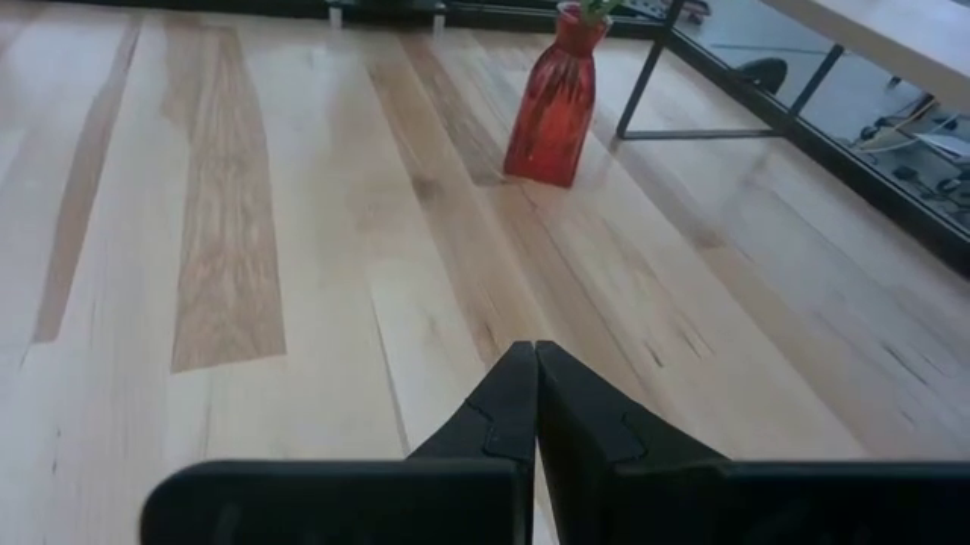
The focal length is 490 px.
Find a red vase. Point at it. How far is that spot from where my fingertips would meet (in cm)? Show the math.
Where the fingertips would meet: at (534, 359), depth ≈ 10.9 cm
Red vase: at (553, 118), depth ≈ 33.0 cm
Ahead = object depth - fingertip depth = 33.0 - 10.9 = 22.1 cm
Right of the fingertips ≈ 3.4 cm
Down from the fingertips ≈ -12.3 cm
Total distance = √(ahead² + right² + down²) = √(22.1² + 3.4² + (-12.3)²) = 25.5 cm
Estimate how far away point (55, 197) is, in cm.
26.2
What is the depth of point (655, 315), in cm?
28.5
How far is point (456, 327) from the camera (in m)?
0.252
